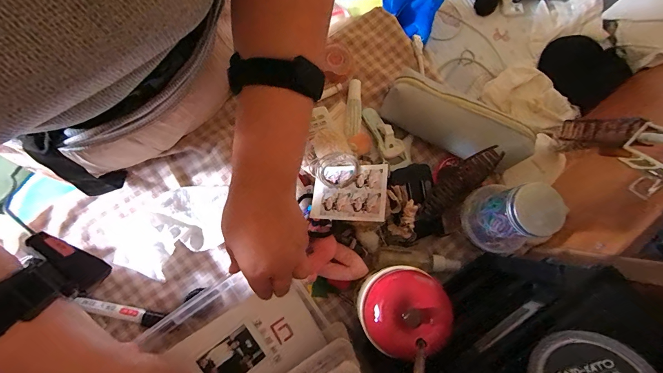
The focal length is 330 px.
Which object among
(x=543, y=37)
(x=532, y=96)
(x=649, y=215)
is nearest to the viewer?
(x=649, y=215)

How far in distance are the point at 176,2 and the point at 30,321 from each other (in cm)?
26.2

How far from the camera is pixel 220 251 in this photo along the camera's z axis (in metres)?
0.42

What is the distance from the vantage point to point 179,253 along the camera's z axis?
42.0 centimetres

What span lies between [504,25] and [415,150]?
70.1cm

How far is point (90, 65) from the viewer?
18.7cm

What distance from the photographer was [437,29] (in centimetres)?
88.5

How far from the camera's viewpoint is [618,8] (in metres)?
0.88

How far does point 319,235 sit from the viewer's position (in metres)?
0.38

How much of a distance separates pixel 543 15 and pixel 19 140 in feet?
3.75

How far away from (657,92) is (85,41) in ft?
3.72

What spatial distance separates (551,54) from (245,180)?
3.304 ft

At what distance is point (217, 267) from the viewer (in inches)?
16.68

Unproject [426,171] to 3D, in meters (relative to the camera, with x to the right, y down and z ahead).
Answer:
(0.127, -0.020, 0.440)

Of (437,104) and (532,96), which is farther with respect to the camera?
(532,96)

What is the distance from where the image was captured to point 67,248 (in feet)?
1.01

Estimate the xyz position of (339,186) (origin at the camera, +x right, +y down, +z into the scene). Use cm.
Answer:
(0.9, 0.0, 37.4)

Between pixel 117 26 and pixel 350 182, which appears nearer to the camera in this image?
pixel 117 26

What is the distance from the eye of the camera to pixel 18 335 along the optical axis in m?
0.25

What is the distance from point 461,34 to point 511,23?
160 mm

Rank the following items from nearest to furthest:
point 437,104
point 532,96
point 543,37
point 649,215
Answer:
point 649,215, point 437,104, point 532,96, point 543,37

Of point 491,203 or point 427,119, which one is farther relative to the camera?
point 427,119

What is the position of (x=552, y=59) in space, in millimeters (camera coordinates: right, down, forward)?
(618, -355, 917)
